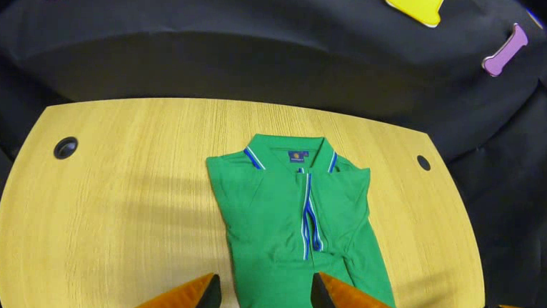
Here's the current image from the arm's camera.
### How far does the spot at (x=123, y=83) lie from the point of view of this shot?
In this image, the depth of the spot at (x=123, y=83) is roughly 34.5 cm.

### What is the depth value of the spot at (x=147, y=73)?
The distance from the camera to the spot at (x=147, y=73) is 33.5 cm.

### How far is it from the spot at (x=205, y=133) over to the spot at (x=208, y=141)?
The distance from the spot at (x=205, y=133) to the spot at (x=208, y=141) is 2.0 cm.

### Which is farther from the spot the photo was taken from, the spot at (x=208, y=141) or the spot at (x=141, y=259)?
Comparing the spot at (x=208, y=141) with the spot at (x=141, y=259), the object at greater depth is the spot at (x=208, y=141).

